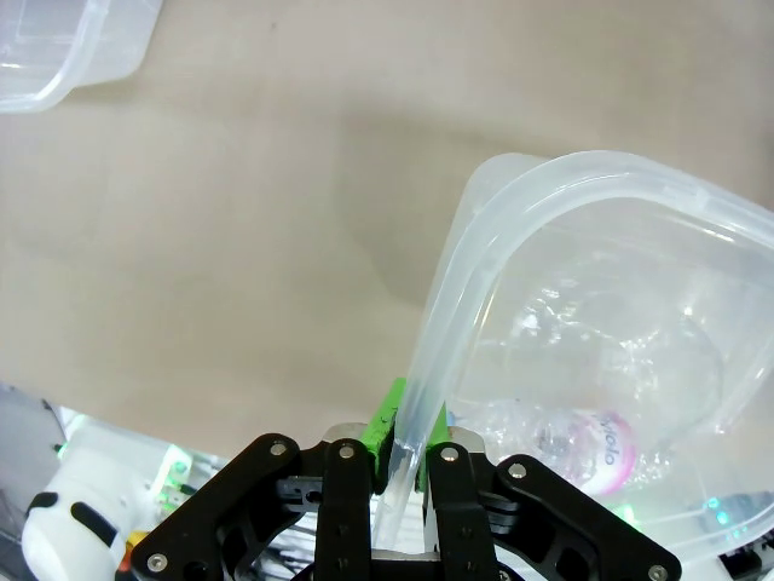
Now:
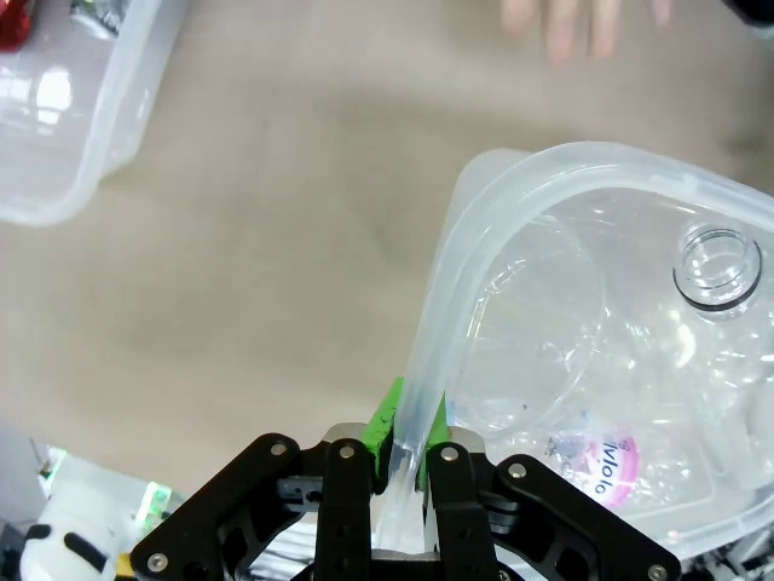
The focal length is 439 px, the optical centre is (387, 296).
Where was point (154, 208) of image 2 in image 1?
[158, 119]
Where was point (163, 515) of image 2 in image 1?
[182, 489]
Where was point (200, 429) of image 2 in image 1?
[210, 369]
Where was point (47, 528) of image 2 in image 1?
[54, 496]
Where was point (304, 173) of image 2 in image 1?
[315, 67]
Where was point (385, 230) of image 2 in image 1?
[406, 123]
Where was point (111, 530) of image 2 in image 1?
[123, 501]
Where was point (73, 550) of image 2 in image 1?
[80, 520]
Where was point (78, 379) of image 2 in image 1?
[81, 321]
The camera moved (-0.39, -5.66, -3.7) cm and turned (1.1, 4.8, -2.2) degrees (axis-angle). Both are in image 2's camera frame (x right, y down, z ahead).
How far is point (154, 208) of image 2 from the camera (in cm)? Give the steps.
Same point in image 1: (158, 119)
Lens distortion: too large to triangulate
Estimated depth ~ 27.1 cm
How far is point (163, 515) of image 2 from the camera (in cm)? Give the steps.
Same point in image 1: (182, 489)
Lens distortion: too large to triangulate
Estimated depth ~ 51.0 cm
